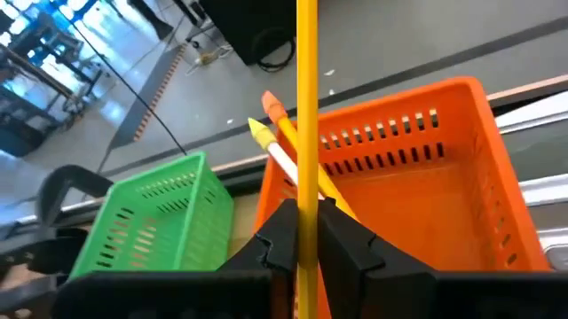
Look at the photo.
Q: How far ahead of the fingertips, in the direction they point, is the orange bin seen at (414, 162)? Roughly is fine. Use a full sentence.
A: Projected onto the approach axis, the distance from the fingertips to the orange bin seen at (414, 162) comes to 7 cm.
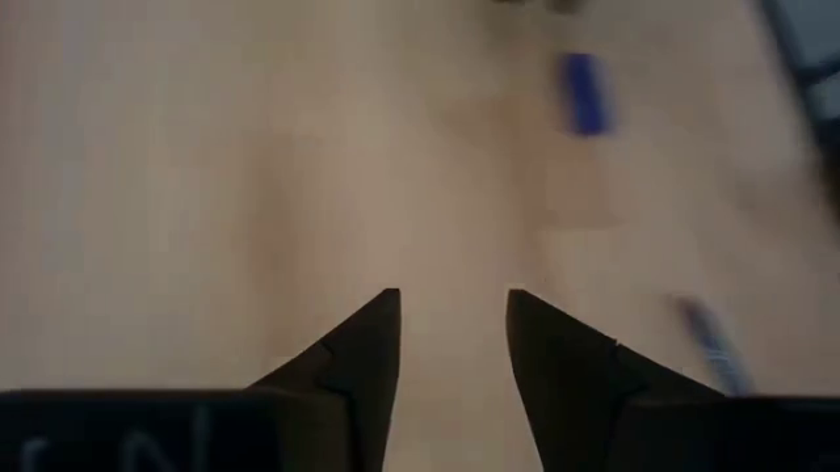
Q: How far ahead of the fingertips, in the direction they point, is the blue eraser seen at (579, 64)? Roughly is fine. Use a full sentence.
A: Projected onto the approach axis, the distance from the fingertips to the blue eraser seen at (579, 64) comes to 17 cm.
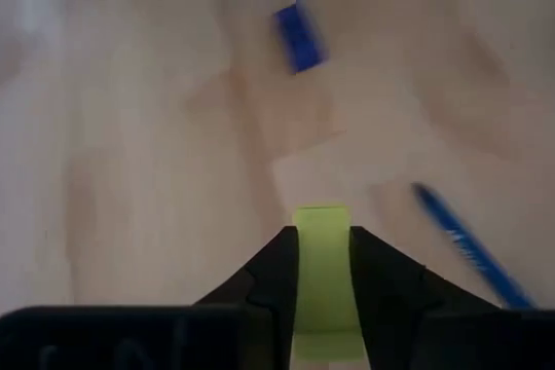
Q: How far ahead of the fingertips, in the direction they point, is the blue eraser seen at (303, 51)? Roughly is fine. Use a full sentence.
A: Projected onto the approach axis, the distance from the fingertips to the blue eraser seen at (303, 51) comes to 13 cm.
